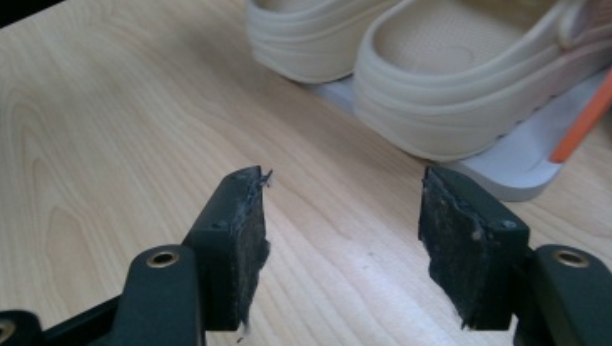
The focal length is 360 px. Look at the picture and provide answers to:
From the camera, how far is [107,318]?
0.066m

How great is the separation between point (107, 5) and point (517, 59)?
1.418 feet

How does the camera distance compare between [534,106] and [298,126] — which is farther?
[298,126]

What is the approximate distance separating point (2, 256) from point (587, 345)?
0.286m

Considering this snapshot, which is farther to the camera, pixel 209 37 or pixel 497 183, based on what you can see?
pixel 209 37

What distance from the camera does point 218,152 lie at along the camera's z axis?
0.247m

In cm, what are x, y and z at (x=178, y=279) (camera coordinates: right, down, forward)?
(-2.2, 1.9, 6.3)

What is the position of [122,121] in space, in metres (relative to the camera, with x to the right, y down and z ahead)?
(-0.142, -0.040, 0.284)

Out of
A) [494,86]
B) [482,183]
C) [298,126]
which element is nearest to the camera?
[494,86]

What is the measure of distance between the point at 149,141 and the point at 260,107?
0.083 metres

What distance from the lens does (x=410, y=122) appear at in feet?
0.580

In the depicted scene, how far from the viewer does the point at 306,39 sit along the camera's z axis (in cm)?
22.4

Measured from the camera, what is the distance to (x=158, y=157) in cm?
25.3

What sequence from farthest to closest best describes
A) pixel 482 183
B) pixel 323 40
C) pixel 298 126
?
pixel 298 126 → pixel 323 40 → pixel 482 183

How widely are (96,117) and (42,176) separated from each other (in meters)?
0.060

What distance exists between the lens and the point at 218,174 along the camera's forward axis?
23.5cm

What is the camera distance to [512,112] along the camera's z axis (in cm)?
18.4

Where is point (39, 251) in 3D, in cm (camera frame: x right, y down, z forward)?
(-16.2, 4.8, 22.2)

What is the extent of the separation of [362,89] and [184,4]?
288mm

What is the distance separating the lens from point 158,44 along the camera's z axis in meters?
0.346

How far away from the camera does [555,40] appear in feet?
0.572

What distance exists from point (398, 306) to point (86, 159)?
0.236 m

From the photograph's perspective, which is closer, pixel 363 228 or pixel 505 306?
pixel 505 306
